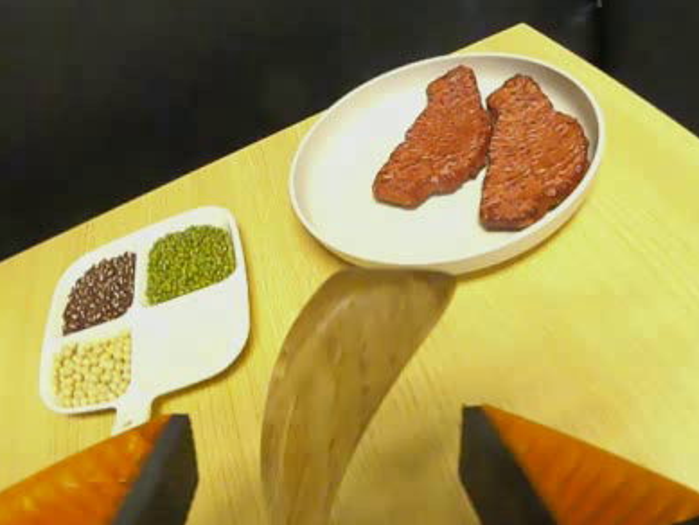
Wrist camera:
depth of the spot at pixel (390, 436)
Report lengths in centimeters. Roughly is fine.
roughly 26 cm
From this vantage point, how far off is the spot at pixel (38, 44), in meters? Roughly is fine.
roughly 0.45 m
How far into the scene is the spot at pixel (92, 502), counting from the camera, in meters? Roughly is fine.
roughly 0.10 m
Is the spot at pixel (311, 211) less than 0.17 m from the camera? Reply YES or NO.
NO
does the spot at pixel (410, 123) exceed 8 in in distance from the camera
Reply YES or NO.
YES
